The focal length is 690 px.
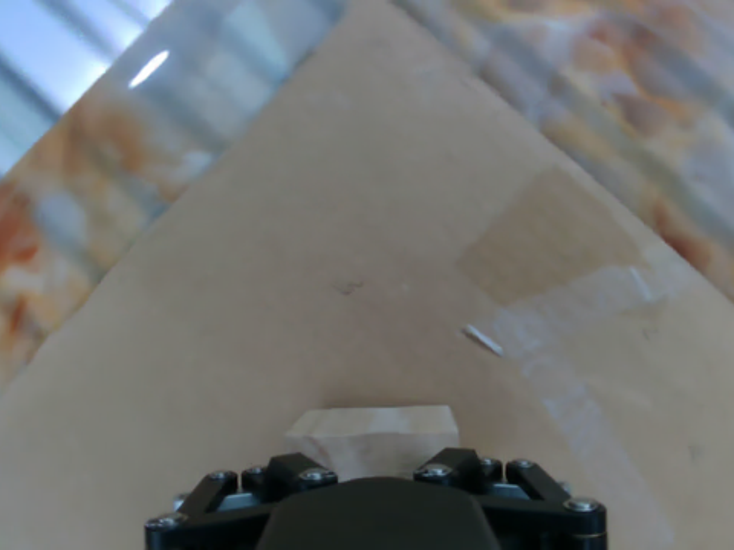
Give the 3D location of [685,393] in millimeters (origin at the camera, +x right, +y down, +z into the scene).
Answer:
(132, 49, 284)

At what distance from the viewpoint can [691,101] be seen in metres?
0.292

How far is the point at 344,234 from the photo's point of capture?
0.299m

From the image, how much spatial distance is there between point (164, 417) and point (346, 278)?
101mm

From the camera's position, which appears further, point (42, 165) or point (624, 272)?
point (42, 165)

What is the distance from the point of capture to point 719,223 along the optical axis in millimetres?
290

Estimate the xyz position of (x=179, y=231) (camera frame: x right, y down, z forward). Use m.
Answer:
(-0.083, -0.019, 0.308)

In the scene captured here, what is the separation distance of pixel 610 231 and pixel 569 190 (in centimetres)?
2.4

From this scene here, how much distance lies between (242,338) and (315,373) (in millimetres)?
36

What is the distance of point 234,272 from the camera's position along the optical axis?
11.97 inches

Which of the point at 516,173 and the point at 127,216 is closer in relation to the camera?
the point at 516,173

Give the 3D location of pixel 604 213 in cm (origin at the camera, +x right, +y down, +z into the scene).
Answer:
(10.0, -2.6, 28.9)

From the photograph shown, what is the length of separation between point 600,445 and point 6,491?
261mm

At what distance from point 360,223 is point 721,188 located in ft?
0.502

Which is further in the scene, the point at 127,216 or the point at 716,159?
the point at 127,216

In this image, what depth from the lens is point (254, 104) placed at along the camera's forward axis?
12.19 inches

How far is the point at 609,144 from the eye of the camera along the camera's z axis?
295 millimetres

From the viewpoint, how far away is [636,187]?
293 millimetres

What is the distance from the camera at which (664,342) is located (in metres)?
0.285

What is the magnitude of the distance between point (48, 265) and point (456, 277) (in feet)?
0.605

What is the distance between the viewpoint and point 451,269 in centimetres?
29.4
